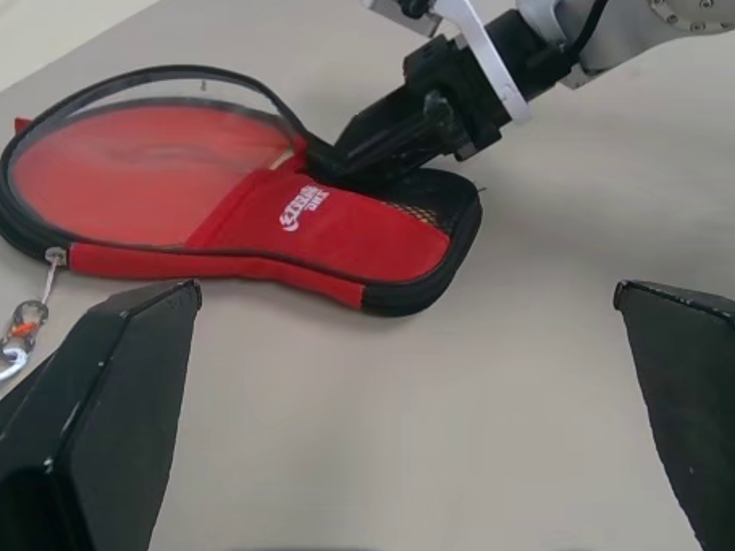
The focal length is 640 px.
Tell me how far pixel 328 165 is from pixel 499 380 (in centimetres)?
16.0

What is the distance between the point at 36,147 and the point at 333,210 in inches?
7.96

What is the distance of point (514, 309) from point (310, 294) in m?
0.094

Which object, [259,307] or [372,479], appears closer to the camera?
[372,479]

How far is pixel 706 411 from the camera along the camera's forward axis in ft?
0.259

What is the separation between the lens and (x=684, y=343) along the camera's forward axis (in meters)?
0.085

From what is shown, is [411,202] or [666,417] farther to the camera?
[411,202]

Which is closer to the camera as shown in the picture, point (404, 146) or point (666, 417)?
point (666, 417)

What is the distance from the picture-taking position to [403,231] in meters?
0.302

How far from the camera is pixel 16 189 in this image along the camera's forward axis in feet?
1.126

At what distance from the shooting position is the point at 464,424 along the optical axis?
0.247 meters

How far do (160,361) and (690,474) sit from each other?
0.229 feet

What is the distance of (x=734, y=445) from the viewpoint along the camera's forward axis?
7.4 cm

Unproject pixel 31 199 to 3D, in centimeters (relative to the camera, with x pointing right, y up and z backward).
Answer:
(-18.0, 4.1, -33.8)

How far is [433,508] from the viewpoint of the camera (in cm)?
22.2

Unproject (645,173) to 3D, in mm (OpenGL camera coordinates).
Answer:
(165, 60, -377)

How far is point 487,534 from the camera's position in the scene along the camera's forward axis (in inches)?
8.49

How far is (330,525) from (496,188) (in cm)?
21.7

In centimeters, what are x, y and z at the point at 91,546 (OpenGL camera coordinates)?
(-2.7, -2.7, -6.3)

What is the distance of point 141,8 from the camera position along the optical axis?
59.1 centimetres

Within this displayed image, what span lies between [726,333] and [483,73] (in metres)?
0.254

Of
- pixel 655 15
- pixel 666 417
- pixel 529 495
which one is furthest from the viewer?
pixel 655 15

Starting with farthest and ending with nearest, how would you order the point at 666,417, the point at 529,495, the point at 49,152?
the point at 49,152, the point at 529,495, the point at 666,417
